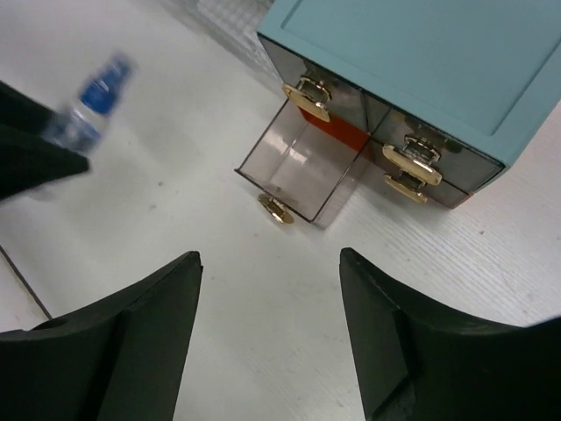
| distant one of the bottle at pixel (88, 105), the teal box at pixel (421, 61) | The bottle |
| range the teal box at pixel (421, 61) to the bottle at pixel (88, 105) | 0.214 metres |
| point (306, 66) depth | 0.210 metres |
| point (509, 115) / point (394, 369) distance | 0.145 metres |
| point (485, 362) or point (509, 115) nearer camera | Point (485, 362) |
